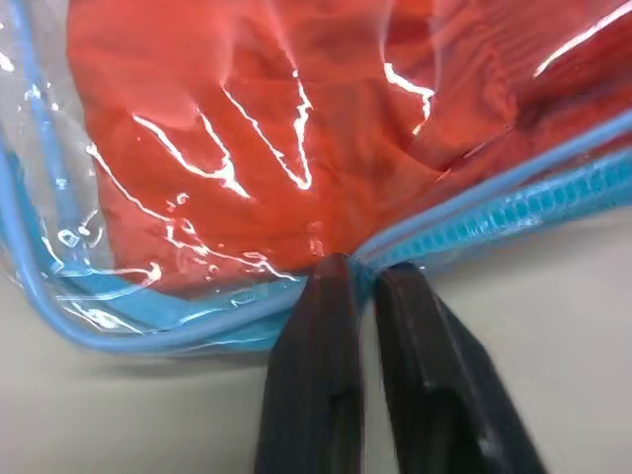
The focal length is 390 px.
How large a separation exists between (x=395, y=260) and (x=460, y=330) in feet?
0.068

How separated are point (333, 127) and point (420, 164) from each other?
0.027 metres

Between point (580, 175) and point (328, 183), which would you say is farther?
point (328, 183)

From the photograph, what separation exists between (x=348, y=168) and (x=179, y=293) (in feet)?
0.190

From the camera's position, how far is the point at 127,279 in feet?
0.357

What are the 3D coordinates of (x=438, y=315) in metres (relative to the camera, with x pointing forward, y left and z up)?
(0.069, -0.022, -0.014)

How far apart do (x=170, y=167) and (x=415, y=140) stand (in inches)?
2.74

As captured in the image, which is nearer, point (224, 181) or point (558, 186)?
point (558, 186)

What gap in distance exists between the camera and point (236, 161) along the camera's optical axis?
113mm

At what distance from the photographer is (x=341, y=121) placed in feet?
0.366

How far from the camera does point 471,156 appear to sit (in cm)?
10.4

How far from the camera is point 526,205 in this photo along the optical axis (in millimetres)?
75

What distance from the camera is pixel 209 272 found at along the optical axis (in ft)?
0.349

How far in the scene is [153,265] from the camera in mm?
109

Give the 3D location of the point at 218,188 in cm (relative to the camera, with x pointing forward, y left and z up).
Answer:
(11.1, 2.8, 1.4)

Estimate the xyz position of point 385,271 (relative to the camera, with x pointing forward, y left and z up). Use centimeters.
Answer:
(7.8, -1.4, -0.7)

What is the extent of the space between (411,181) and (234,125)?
0.054m

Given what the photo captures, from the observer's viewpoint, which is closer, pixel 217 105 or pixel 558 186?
pixel 558 186

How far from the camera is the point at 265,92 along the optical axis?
11.7 cm

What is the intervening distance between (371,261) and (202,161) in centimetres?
6.0

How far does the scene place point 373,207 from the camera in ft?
0.346
